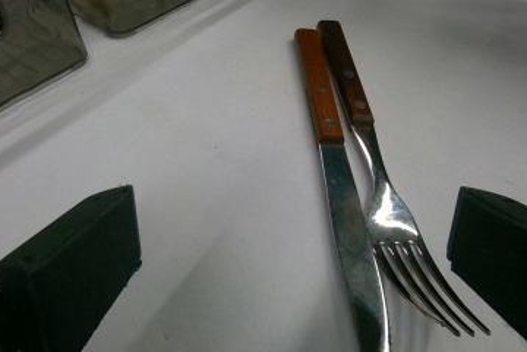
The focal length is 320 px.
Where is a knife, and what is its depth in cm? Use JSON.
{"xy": [354, 247], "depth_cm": 12.6}
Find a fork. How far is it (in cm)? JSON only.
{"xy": [410, 270], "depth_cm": 12.4}
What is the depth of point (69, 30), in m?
0.163
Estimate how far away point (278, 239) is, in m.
0.131
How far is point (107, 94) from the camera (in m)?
0.170
